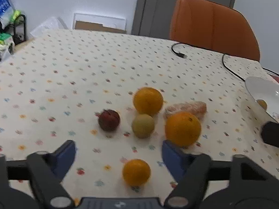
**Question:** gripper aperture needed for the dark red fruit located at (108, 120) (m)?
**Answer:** approx. 0.025 metres

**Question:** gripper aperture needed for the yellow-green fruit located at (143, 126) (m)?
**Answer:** approx. 0.026 metres

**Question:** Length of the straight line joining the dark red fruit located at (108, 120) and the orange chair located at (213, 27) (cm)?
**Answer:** approx. 70.9 centimetres

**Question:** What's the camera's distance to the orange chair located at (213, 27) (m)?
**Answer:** approx. 0.724 metres

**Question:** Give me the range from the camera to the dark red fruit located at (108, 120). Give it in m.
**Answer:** approx. 0.221 metres

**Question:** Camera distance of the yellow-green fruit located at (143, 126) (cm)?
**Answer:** approx. 21.9 centimetres

